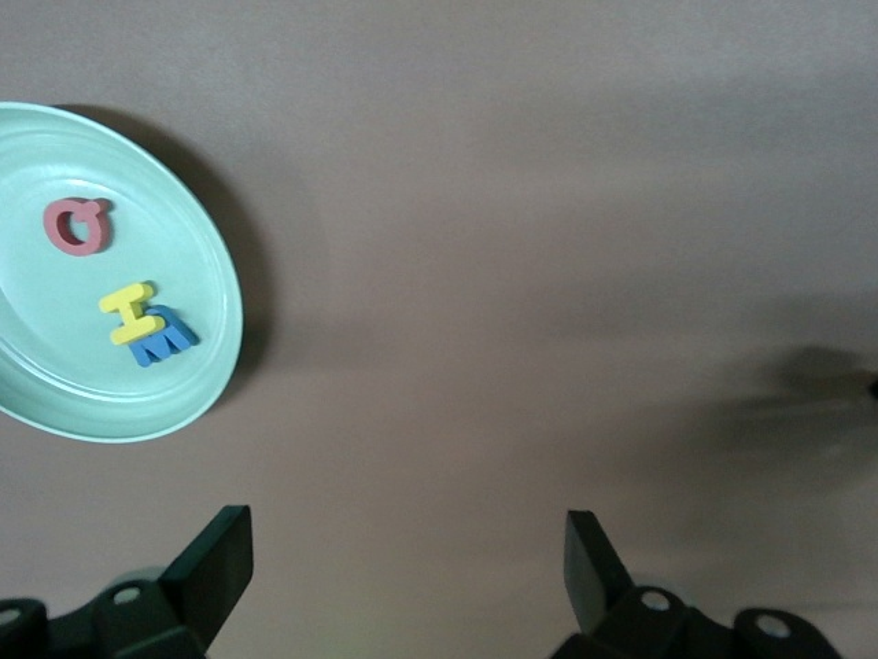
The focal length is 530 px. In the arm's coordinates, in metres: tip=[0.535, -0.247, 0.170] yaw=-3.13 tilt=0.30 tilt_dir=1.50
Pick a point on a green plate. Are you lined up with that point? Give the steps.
Green plate: pixel (77, 385)
Going straight down, the gripper lands at: (432, 328)
Gap right in the image: about -0.232 m
Gap up in the image: about -0.035 m
Image right, in the arm's axes = (cos(yaw), sin(yaw)) = (cos(-3.13), sin(-3.13)) = (-1.000, -0.012)
Image up, in the arm's axes = (-sin(yaw), cos(yaw)) = (0.012, -1.000)
Move = gap right * image right + gap up * image up = -0.232 * (-1.000, -0.012) + (-0.035) * (0.012, -1.000) = (0.232, 0.038) m
New position = tip + move = (0.535, -0.247) + (0.232, 0.038) = (0.767, -0.209) m
Length of the move = sqrt(0.232^2 + 0.038^2) = 0.235 m
Lined up (within 0.02 m)? 0.235 >= 0.02, so no
